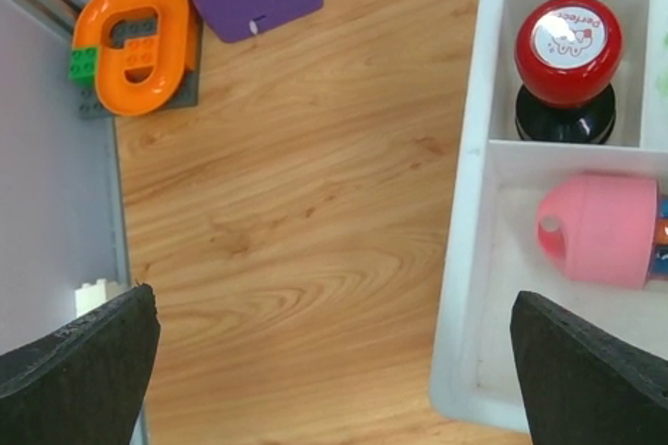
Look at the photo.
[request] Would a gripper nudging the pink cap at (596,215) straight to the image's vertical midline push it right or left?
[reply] left
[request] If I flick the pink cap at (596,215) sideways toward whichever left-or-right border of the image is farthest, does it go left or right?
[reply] left
